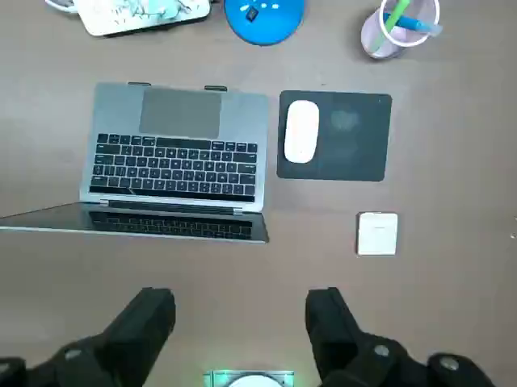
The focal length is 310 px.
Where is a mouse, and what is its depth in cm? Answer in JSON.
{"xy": [301, 130], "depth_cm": 56.1}
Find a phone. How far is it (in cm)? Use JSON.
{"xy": [378, 235], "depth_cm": 60.8}
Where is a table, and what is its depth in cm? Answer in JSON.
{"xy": [452, 322], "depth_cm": 65.9}
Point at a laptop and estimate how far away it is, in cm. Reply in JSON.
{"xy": [178, 161], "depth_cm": 52.9}
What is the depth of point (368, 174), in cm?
60.1
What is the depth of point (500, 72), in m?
0.564
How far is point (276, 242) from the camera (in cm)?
62.7
